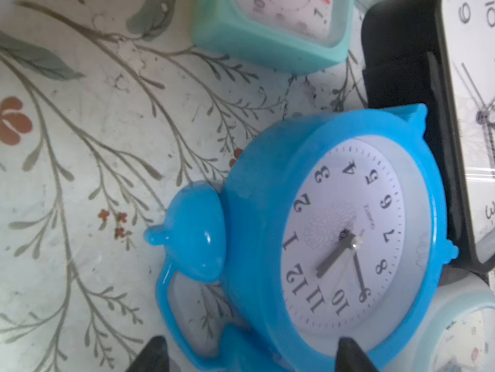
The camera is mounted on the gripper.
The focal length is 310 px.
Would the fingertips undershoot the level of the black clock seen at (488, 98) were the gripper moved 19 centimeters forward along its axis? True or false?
false
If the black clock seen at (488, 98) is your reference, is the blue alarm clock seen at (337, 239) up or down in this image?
down
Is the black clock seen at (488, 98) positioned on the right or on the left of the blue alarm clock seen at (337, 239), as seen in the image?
right
